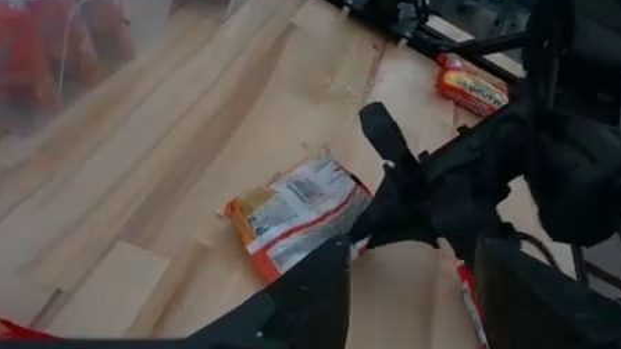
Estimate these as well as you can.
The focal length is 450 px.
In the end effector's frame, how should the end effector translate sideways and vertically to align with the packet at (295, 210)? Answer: Left: 0.083 meters, down: 0.103 meters.
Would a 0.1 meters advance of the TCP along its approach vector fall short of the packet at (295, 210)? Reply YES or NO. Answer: YES.
